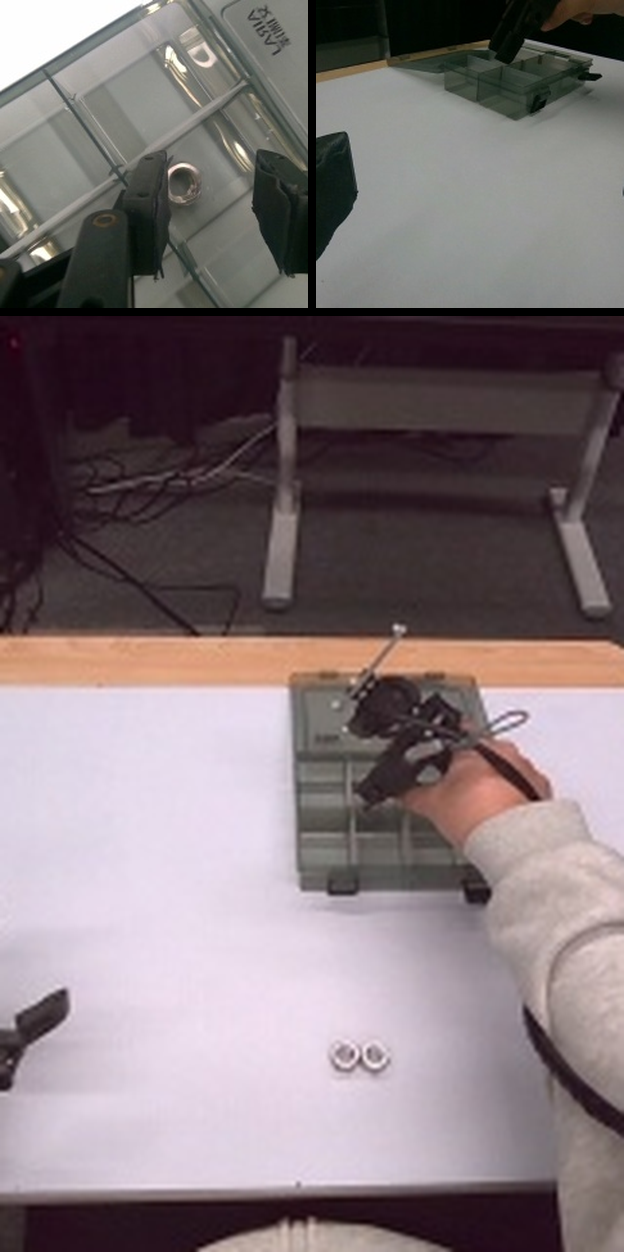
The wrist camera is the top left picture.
Let me know the depth of point column 223, row 202. Report lengths in mm. No need to be exact. 149
Any idea how far point column 231, row 96 is from point column 109, row 159 (mm)? No need to be exact. 74
Can you tell how far point column 239, row 201 is from the camera (mm)? No need to be exact. 149
how far away is point column 109, row 159 from the camera in this shot
Report lengths in mm. No need to be exact. 148
Distance of point column 167, row 105 from the lens (mm)? No need to be exact. 151
Estimate depth: point column 64, row 158. Report lengths in mm. No need to be exact. 147
